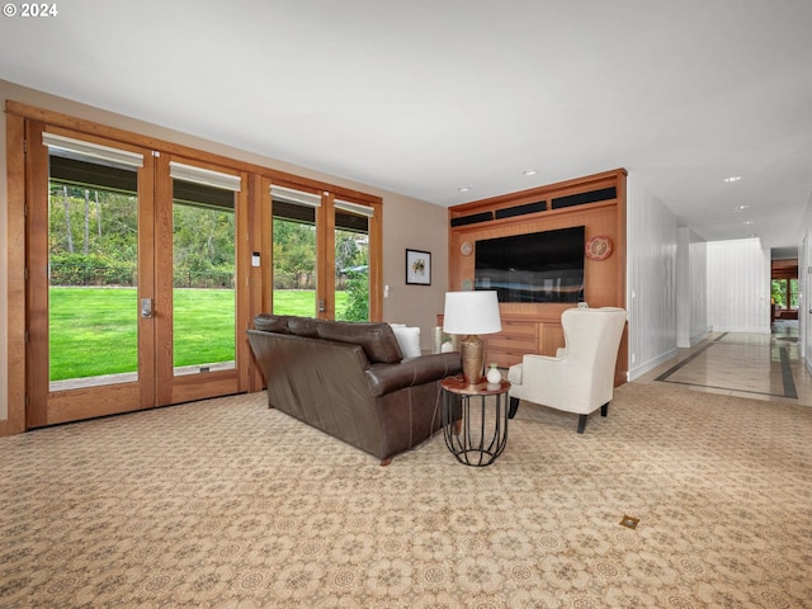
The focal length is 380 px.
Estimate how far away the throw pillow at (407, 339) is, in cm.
275.6
